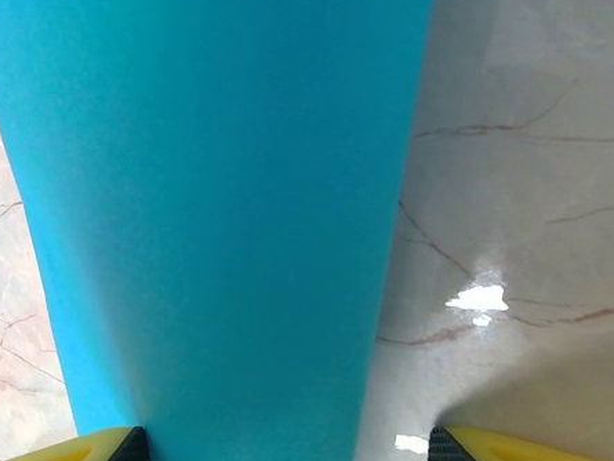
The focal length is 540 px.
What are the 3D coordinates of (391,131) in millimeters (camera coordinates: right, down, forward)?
(11, -12, 69)

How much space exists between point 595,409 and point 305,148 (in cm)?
5.4

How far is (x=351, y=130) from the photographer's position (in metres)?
0.07

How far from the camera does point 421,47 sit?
6.5 cm

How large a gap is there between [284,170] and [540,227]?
0.03 m

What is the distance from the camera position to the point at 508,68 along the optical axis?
6.3cm

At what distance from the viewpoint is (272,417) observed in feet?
0.30

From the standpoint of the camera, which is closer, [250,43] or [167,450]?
[250,43]

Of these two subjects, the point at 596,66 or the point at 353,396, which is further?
the point at 353,396

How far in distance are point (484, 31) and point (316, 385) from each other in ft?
0.19

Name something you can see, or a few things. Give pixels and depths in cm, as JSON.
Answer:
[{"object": "sheet", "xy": [207, 192], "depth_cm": 7.5}]

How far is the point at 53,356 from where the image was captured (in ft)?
0.48

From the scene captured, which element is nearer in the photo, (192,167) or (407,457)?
(192,167)

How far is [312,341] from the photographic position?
0.08 meters

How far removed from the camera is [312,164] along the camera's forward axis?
0.235 feet

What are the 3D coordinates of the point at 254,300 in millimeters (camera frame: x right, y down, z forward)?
(-8, 11, 81)

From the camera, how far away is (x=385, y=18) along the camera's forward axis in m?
0.06

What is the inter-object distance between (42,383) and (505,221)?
0.14 meters
